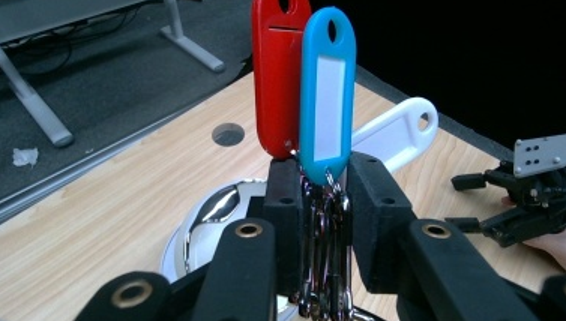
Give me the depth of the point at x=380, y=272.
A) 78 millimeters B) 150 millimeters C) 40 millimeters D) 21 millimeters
A
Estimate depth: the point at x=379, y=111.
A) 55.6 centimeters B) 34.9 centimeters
A
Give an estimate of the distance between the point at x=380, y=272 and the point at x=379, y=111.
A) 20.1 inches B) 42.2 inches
A
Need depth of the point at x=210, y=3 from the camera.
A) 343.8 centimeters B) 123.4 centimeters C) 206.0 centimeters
C
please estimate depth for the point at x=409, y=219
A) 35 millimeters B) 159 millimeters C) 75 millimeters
C
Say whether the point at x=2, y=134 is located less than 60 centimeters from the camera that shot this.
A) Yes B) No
B
